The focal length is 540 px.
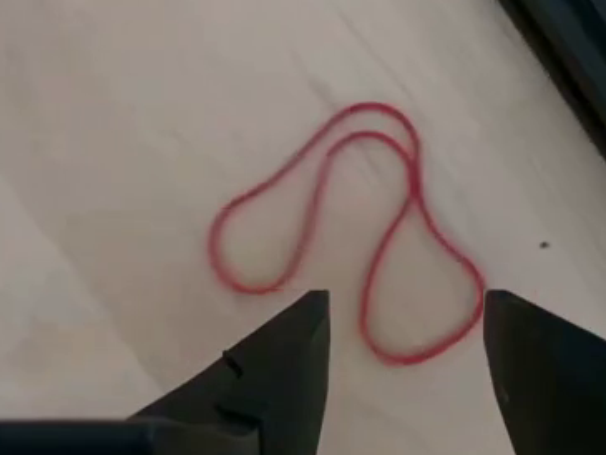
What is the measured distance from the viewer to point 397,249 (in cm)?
16.7

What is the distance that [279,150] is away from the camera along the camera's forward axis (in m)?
0.168

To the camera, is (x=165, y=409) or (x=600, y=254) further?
(x=600, y=254)

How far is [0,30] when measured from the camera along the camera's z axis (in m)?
0.171

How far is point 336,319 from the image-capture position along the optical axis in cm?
16.8

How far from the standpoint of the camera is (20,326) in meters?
0.174

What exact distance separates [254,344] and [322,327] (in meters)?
0.017

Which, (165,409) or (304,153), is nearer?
(165,409)

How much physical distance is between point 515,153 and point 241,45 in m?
0.092

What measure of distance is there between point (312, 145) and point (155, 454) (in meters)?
0.138

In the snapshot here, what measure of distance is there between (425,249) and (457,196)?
19 millimetres

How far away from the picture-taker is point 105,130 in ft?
0.560

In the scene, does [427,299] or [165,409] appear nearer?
[165,409]

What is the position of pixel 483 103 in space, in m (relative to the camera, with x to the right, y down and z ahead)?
(0.057, -0.039, 0.164)

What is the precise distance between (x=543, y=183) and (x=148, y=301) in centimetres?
12.9

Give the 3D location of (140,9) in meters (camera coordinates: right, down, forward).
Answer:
(-0.050, -0.067, 0.169)

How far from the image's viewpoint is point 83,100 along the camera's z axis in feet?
0.560

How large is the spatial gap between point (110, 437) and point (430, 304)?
0.141 m

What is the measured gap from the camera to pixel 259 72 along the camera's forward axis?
0.549ft

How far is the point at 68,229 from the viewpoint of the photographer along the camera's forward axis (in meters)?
0.172

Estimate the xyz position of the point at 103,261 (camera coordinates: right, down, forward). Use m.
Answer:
(-0.061, 0.010, 0.172)
